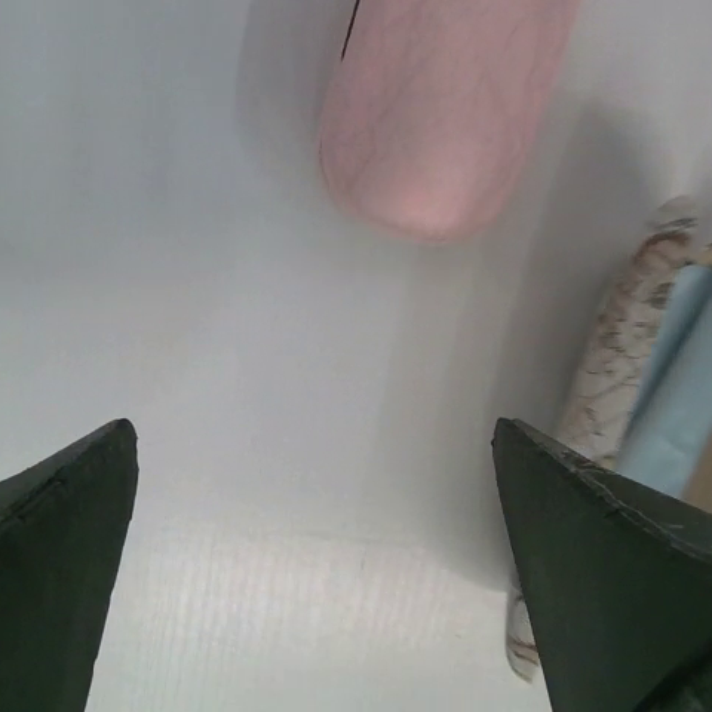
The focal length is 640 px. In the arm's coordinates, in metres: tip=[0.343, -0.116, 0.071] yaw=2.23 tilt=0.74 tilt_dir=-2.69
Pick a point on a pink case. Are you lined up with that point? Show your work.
Pink case: pixel (447, 70)
Spot straight below the gripper: (280, 383)
Gap right in the picture ≈ 0.040 m
Gap up in the picture ≈ 0.089 m
Picture right, in the arm's axes = (cos(yaw), sin(yaw)) = (cos(2.23), sin(2.23)) = (-0.612, 0.790)
Picture up, in the arm's axes = (-sin(yaw), cos(yaw)) = (-0.790, -0.612)
Move = gap right × picture right + gap up × picture up = 0.040 × (-0.612, 0.790) + 0.089 × (-0.790, -0.612) = (-0.095, -0.023) m
Goal = tip + move = (0.343, -0.116) + (-0.095, -0.023) = (0.248, -0.139) m
Length of the move = √((-0.095)² + (-0.023)²) = 0.098 m
Lined up (within 0.02 m)? 0.098 ≥ 0.02, so no
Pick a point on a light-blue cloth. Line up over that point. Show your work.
Light-blue cloth: pixel (696, 374)
Spot straight below the gripper: (280, 383)
Gap right in the picture ≈ 0.139 m
Gap up in the picture ≈ 0.001 m
Picture right, in the arm's axes = (cos(yaw), sin(yaw)) = (cos(2.23), sin(2.23)) = (-0.612, 0.790)
Picture up, in the arm's axes = (-sin(yaw), cos(yaw)) = (-0.790, -0.612)
Move = gap right × picture right + gap up × picture up = 0.139 × (-0.612, 0.790) + 0.001 × (-0.790, -0.612) = (-0.086, 0.109) m
Goal = tip + move = (0.343, -0.116) + (-0.086, 0.109) = (0.257, -0.007) m
Length of the move = √((-0.086)² + 0.109²) = 0.139 m
Lined up to begin with (within 0.02 m)? 0.139 ≥ 0.02, so no
